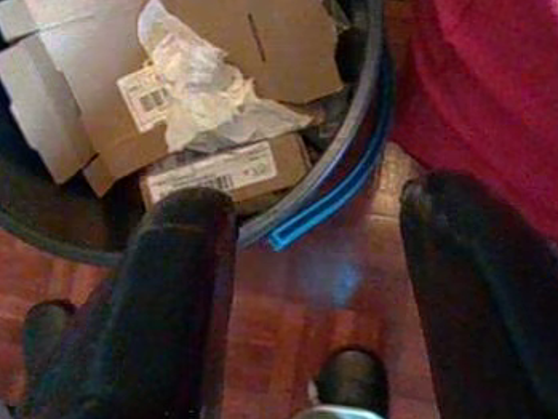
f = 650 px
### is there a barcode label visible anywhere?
yes, there are labels with barcodes in view.

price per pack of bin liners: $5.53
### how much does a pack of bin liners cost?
$5.53 per pack

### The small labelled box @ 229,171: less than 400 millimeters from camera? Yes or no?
No

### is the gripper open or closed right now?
the gripper is open, with a wide gap between its two dark fingers.

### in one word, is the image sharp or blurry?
blurry

